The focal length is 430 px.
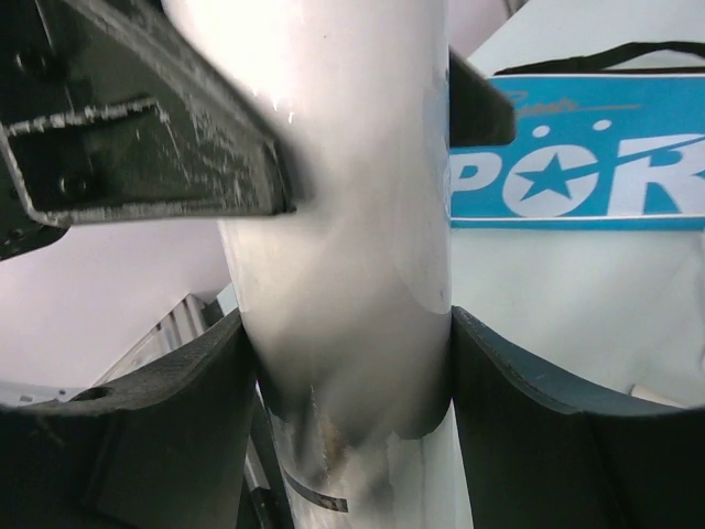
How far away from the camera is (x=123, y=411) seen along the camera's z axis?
62 mm

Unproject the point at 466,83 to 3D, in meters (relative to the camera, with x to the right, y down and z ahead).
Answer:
(0.035, -0.059, 0.137)

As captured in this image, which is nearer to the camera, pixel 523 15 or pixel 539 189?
pixel 539 189

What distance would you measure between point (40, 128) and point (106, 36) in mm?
36

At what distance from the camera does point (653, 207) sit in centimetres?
36.9

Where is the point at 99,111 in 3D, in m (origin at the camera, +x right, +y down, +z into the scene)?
(-0.062, -0.038, 0.103)

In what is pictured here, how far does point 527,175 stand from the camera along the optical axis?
0.462 m

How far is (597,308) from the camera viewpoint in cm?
36.2

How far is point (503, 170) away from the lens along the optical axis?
0.484 m

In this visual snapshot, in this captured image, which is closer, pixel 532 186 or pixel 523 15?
pixel 532 186

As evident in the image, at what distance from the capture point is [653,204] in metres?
0.370

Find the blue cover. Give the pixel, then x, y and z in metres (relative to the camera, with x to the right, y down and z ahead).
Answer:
(573,176), at (0.218, -0.091, 0.432)

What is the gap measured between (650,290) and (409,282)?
336 mm

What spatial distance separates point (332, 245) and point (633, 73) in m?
0.526

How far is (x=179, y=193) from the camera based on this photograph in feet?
0.308

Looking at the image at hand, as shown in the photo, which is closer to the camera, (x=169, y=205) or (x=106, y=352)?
(x=169, y=205)

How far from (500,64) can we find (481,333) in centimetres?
60.5

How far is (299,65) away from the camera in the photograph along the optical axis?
0.254ft
